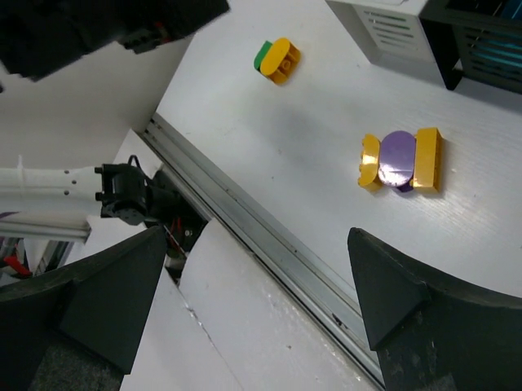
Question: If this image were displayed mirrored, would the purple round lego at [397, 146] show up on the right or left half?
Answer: left

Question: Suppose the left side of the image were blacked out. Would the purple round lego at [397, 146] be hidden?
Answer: no

